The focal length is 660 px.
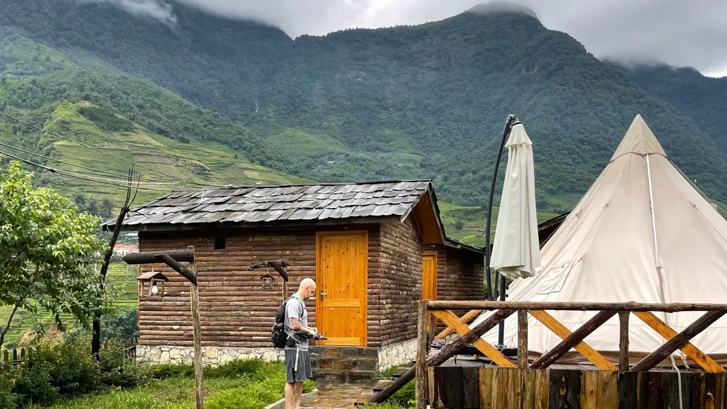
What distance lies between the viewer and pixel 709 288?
8650 millimetres

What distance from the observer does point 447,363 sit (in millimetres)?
7341

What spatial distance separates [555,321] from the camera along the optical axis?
22.1ft

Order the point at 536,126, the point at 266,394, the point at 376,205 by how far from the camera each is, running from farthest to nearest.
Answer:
the point at 536,126 → the point at 376,205 → the point at 266,394

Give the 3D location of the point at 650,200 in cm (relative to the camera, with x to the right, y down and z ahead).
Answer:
(398, -4, 956)

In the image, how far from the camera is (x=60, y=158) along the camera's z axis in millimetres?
45986

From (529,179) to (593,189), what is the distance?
8.98 feet

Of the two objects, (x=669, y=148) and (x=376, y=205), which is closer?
(x=376, y=205)

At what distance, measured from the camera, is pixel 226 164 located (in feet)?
204

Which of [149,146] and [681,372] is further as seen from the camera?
[149,146]

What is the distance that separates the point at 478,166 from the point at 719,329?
63.3m

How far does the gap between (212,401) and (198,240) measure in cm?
638

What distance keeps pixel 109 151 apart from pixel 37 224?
4762cm

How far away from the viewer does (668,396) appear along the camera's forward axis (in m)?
6.28

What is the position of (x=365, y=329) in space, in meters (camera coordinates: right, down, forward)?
(0.02, 2.52, 13.26)

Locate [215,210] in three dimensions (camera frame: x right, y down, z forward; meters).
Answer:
(-3.27, 0.13, 14.33)

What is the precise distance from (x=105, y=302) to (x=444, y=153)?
233 ft

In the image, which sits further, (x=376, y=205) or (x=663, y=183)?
(x=376, y=205)

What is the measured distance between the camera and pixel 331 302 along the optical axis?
13525mm

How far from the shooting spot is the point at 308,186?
15.6 meters

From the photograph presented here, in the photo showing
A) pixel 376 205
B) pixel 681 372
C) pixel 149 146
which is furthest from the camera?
pixel 149 146

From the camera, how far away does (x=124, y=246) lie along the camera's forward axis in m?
46.4

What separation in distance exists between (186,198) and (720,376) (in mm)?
12417
